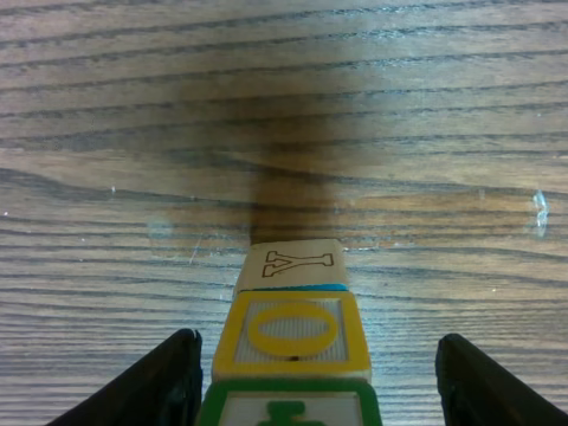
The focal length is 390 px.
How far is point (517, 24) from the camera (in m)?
0.110
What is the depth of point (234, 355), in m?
0.073
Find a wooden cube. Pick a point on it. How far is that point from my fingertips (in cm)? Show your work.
Where the fingertips would meet: pixel (329, 352), depth ≈ 9.5 cm
Wooden cube: pixel (292, 336), depth ≈ 7.9 cm
Forward = object depth - fingertip depth = 7.9 - 9.5 = -1.6 cm
Right of the fingertips ≈ -0.8 cm
Down from the fingertips ≈ -0.9 cm
Distance = sqrt(forward^2 + right^2 + down^2) = sqrt((-1.6)^2 + (-0.8)^2 + (-0.9)^2) = 2.0 cm
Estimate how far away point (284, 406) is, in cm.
6.5
